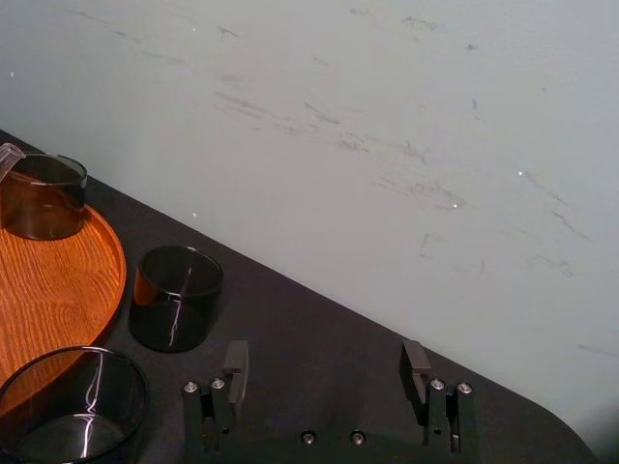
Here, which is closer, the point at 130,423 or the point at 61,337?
the point at 130,423

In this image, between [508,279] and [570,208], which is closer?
[570,208]

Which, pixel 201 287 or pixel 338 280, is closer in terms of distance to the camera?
pixel 201 287

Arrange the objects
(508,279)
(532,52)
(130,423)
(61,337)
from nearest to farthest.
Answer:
(130,423), (61,337), (532,52), (508,279)

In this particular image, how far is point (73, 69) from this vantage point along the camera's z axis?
457 mm

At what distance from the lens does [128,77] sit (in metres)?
0.438

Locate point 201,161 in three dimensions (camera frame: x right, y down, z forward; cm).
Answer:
(-12.9, -8.9, 44.6)

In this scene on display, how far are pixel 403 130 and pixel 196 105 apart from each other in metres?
0.229

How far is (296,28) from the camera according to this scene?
0.365 metres

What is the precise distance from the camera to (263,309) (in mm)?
380

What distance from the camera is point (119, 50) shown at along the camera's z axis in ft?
1.412

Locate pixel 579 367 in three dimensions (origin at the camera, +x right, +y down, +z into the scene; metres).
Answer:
(0.280, 0.136, 0.393)

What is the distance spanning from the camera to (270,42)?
0.377 metres

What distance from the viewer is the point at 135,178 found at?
48.2 cm

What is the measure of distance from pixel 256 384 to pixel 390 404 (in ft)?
0.389

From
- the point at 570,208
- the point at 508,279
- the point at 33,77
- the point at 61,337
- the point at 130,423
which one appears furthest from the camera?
the point at 33,77

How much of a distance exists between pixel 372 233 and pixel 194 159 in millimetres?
224

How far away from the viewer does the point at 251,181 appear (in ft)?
1.425

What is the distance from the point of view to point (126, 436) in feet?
0.561

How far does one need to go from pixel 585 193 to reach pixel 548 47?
0.131 metres

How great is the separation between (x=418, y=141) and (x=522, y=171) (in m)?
0.099

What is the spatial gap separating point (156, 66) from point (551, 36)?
0.389 meters

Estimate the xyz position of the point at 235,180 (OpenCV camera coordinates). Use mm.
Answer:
(-88, -67, 440)
